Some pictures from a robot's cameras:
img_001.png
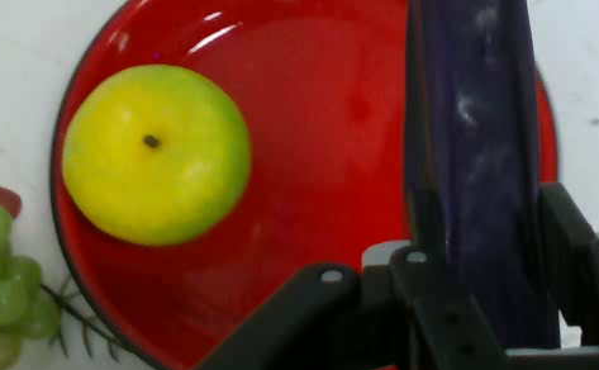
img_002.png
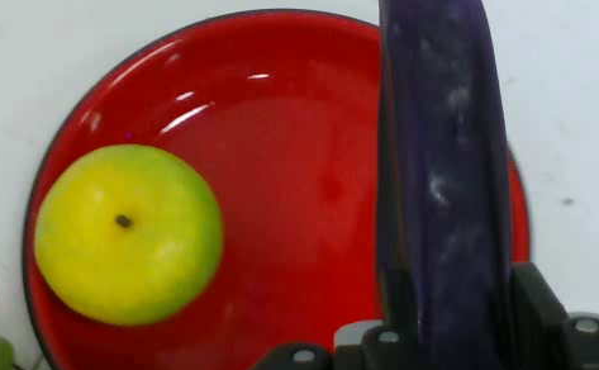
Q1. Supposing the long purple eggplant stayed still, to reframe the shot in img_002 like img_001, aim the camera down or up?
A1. Down.

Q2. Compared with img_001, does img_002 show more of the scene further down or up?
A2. Up.

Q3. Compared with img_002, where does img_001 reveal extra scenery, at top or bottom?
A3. Bottom.

